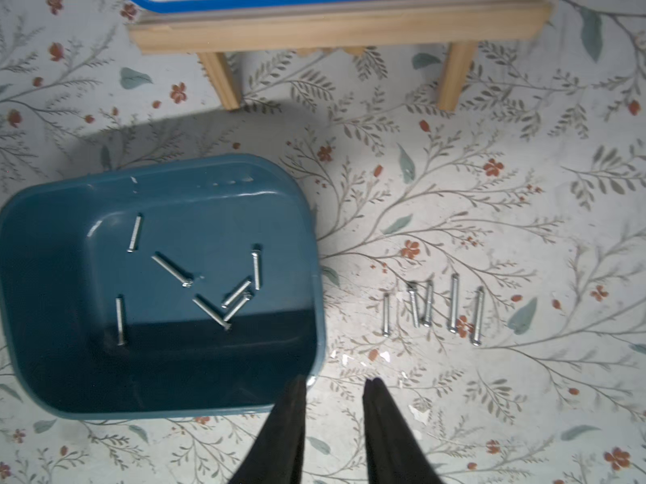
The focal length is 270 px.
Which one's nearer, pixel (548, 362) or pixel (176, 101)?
pixel (548, 362)

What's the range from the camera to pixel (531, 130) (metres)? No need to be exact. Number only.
0.21

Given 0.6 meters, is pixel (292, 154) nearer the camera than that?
Yep

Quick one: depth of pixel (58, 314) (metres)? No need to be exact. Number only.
0.25

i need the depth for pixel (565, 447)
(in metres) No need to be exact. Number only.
0.22

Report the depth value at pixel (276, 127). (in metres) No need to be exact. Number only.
0.24

